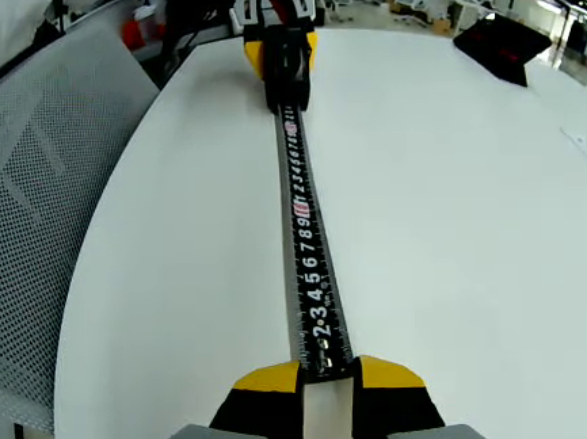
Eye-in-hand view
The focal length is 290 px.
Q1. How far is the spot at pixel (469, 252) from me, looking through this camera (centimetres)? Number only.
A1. 16.1

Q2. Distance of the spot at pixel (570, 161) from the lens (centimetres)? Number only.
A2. 21.4

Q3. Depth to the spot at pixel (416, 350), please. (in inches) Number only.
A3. 5.1

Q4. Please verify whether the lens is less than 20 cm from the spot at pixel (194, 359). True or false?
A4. true

